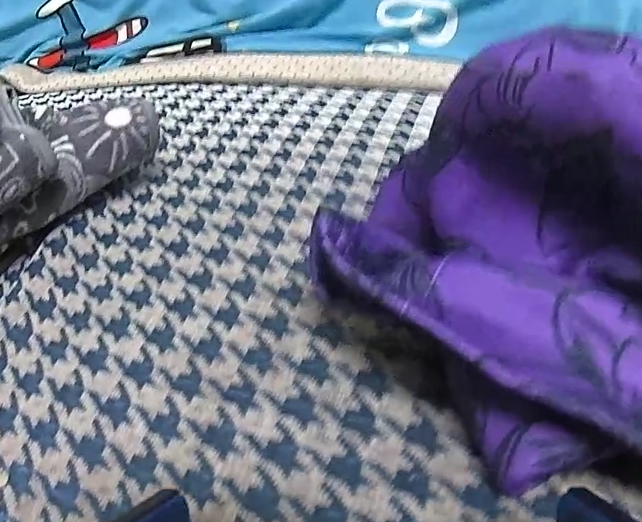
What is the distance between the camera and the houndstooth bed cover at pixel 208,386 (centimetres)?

approx. 22.6 cm

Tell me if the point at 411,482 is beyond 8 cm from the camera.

yes

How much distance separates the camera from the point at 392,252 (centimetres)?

approx. 21.7 cm

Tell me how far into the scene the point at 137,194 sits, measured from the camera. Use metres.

approx. 0.361 m

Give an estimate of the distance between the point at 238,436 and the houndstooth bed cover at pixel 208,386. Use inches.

approx. 1.2 in

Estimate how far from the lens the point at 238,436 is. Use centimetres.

approx. 20.5 cm

